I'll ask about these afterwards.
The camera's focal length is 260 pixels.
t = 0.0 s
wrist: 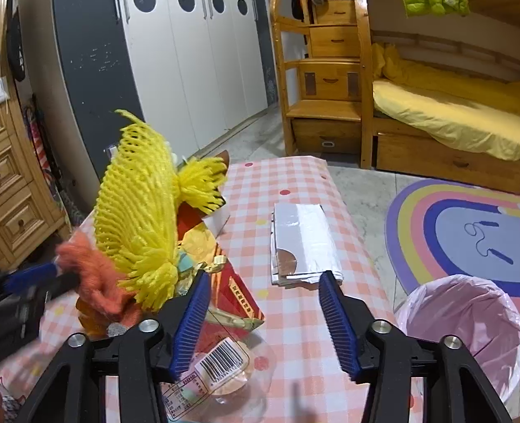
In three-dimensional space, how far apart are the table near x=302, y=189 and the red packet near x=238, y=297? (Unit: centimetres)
22.8
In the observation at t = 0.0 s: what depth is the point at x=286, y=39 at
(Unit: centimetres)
224.3
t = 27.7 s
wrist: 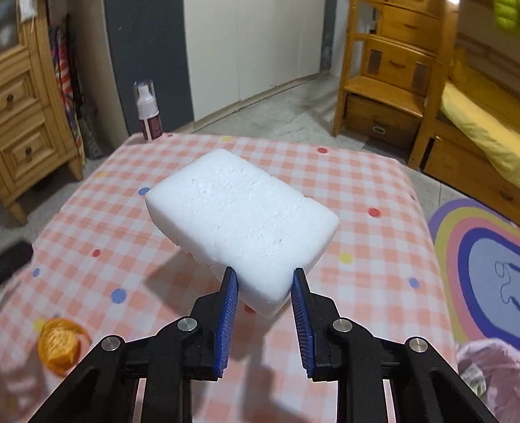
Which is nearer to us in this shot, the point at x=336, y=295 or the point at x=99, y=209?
point at x=336, y=295
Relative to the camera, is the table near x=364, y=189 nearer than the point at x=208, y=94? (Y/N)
Y.
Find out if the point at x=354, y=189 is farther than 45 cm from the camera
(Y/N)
N.
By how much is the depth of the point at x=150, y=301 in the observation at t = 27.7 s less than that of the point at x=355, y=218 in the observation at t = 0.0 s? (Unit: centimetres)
77.6
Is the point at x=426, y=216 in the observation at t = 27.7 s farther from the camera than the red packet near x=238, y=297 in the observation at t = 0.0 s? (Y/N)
Y.
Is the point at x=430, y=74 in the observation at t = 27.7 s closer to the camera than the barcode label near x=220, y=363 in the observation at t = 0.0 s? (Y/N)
N.
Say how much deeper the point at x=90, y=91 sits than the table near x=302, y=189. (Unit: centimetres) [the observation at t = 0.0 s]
49.1
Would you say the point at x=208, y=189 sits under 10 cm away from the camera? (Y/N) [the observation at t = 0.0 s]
N.
